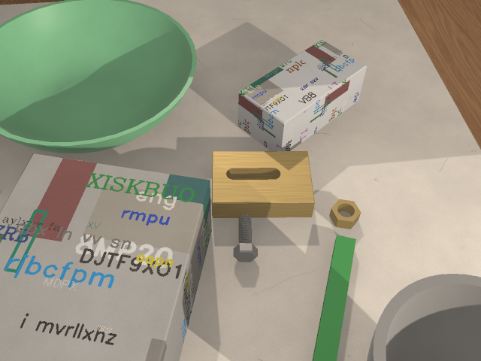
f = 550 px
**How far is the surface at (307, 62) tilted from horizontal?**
About 0°

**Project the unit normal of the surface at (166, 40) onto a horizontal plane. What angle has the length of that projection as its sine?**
About 57°

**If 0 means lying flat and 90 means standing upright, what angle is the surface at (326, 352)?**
About 0°

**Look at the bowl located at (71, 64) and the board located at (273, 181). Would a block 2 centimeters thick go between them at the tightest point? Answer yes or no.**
Yes

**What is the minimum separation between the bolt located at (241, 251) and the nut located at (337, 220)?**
About 5 centimeters

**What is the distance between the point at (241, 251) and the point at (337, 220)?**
About 6 centimeters

